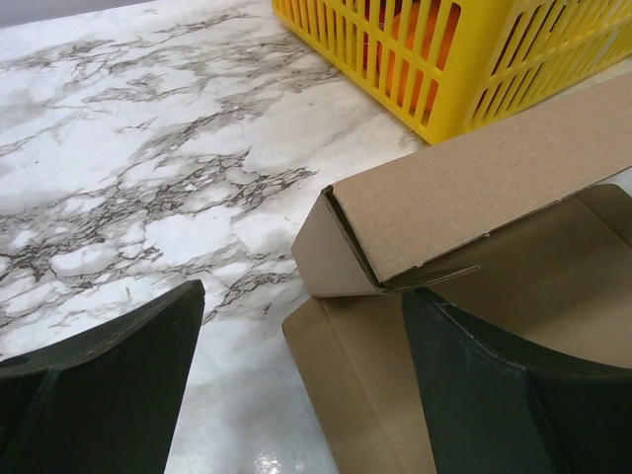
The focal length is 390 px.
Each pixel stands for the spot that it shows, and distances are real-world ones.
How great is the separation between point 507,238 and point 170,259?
0.218 metres

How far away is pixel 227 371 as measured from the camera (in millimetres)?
206

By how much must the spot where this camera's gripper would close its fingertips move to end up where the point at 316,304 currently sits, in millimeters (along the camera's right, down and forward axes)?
(5, 18, 77)

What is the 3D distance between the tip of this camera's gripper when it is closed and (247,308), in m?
0.087

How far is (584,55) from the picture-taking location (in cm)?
30.2

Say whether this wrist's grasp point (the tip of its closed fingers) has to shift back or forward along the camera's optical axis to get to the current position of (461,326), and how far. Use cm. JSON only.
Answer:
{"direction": "back", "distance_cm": 5.1}

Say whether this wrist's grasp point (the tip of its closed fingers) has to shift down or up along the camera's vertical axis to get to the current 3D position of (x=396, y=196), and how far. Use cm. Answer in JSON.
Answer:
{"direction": "up", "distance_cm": 3.1}

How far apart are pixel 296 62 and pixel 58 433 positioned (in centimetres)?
36.7

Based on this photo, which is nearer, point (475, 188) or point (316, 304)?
point (475, 188)

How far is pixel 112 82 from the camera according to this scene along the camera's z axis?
0.350 meters

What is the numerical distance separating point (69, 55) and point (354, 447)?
16.88 inches

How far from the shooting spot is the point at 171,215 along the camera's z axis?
26.4 cm

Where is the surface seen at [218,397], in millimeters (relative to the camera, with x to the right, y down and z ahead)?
(-52, 80, 198)

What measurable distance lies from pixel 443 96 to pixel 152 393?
0.236m

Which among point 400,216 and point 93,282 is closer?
point 400,216

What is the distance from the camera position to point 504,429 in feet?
0.237

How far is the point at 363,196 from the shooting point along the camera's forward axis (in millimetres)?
102

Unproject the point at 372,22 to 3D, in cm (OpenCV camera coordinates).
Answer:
(3.8, -15.5, 27.1)

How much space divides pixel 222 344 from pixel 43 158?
215mm

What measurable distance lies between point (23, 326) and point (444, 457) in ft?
0.765

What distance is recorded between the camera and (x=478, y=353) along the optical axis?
0.274 feet

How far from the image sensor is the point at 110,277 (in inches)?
9.33

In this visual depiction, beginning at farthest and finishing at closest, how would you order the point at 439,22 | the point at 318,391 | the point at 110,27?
the point at 110,27 > the point at 439,22 > the point at 318,391

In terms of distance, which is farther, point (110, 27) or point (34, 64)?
point (110, 27)

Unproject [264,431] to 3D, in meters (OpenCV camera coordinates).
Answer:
(-0.027, 0.093, 0.190)

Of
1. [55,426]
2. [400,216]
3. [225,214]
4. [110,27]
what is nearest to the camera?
[55,426]

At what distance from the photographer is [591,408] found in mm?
49
